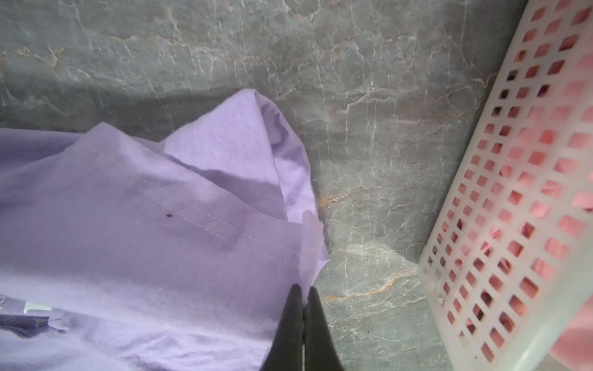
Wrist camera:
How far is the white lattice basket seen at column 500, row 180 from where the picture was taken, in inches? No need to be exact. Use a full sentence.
Looking through the camera, the white lattice basket seen at column 500, row 180 is about 5 in away.

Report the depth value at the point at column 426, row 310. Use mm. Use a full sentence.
The depth of the point at column 426, row 310 is 228 mm.

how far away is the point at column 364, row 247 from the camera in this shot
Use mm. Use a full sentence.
Looking through the camera, the point at column 364, row 247 is about 193 mm away.

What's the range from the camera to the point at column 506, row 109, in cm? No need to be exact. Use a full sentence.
In camera coordinates, the point at column 506, row 109 has a depth of 13 cm.

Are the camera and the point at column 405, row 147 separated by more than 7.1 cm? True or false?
True

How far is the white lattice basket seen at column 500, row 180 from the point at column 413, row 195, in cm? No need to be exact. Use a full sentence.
The actual distance between the white lattice basket seen at column 500, row 180 and the point at column 413, row 195 is close to 6 cm.

